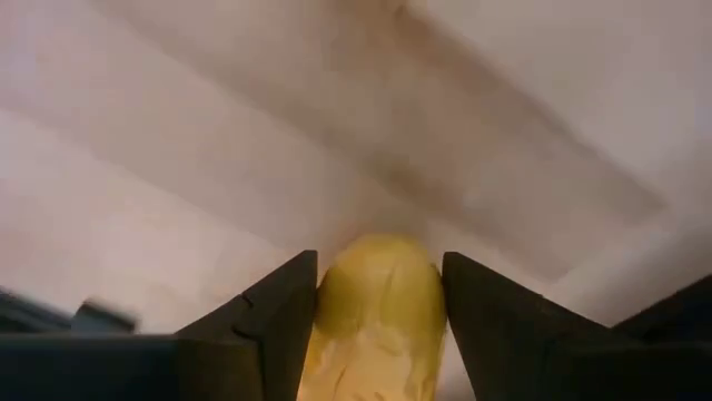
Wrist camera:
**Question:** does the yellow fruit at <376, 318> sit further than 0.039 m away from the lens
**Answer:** yep

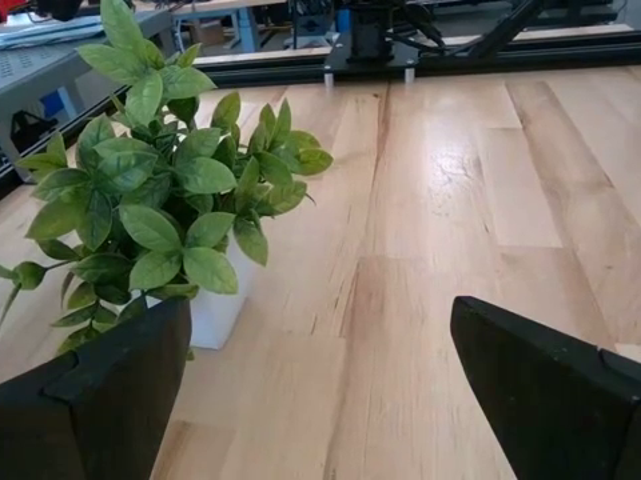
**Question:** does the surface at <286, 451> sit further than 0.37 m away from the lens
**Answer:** nope

